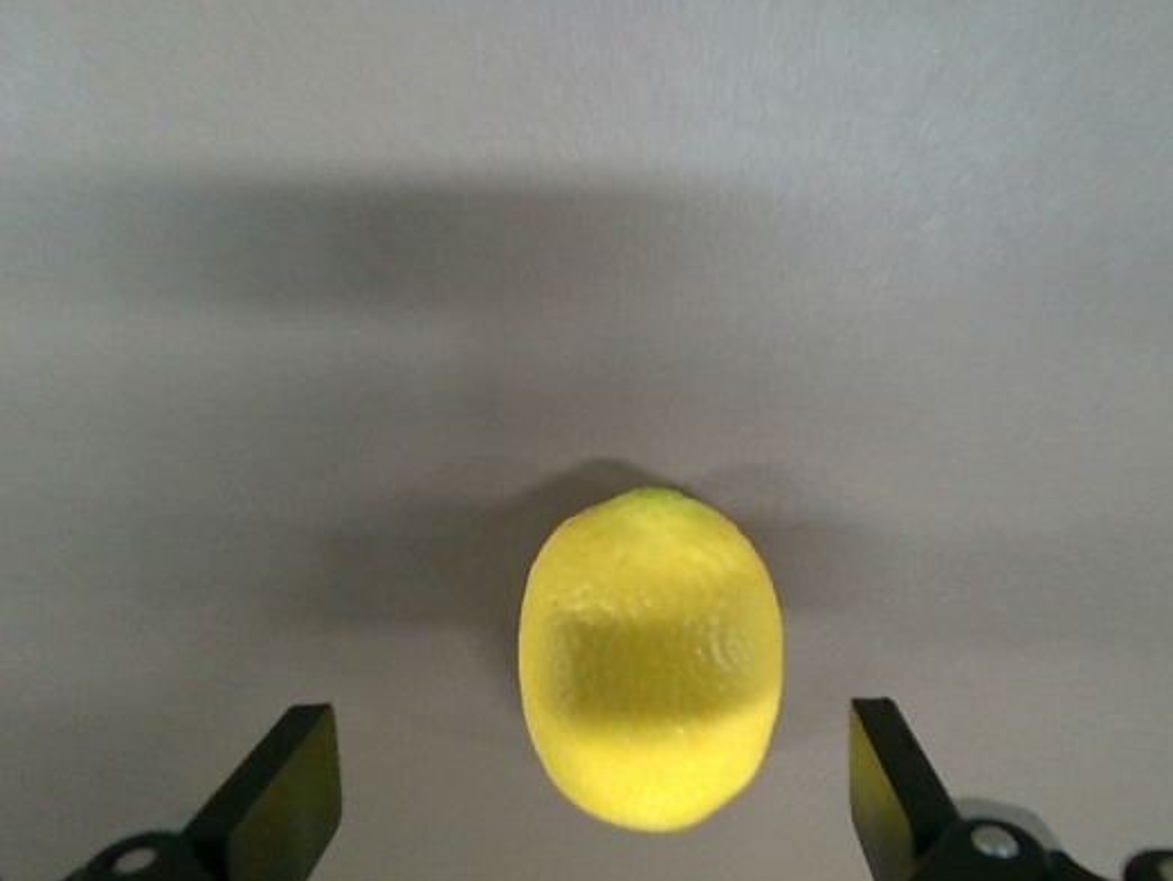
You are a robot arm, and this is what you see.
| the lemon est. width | 2.0 inches. |
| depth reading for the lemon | 6.3 inches. |
